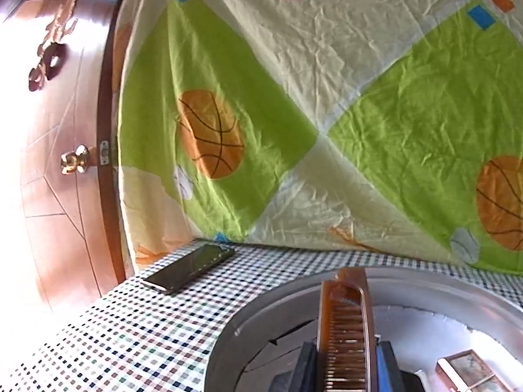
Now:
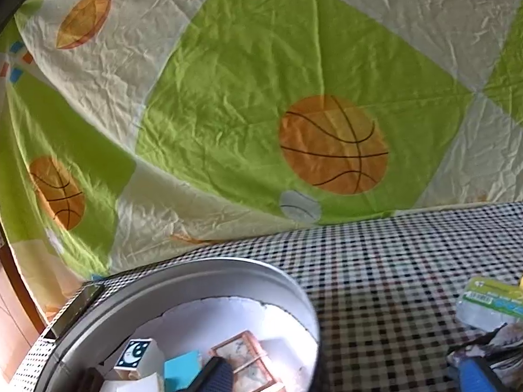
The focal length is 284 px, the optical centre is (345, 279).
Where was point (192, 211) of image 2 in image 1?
[363, 212]
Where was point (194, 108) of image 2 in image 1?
[412, 120]
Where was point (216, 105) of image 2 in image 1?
[433, 127]
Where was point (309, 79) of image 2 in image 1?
[514, 140]
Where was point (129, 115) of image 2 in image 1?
[337, 94]
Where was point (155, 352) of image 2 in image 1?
hidden
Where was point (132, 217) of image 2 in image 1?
[297, 195]
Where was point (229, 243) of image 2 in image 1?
[390, 257]
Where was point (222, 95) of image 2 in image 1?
[441, 120]
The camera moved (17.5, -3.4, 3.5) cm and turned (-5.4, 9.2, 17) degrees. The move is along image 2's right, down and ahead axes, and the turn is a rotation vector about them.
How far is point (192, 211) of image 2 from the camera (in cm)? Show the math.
In image 1: (363, 212)
Lens distortion: too large to triangulate
Depth by eye ~ 40.5 cm
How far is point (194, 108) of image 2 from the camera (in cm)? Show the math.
In image 1: (412, 120)
Lens distortion: too large to triangulate
Depth by eye ~ 30.2 cm
